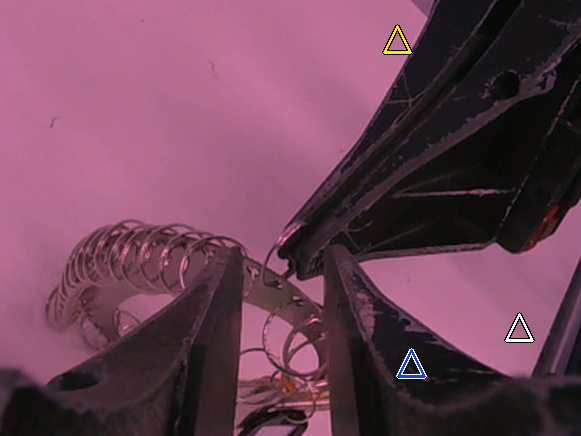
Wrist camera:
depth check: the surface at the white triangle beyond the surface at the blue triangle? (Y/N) Y
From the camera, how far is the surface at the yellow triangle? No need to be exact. It's about 0.62 m away.
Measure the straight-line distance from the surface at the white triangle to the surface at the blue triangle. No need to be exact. Around 0.40 m.
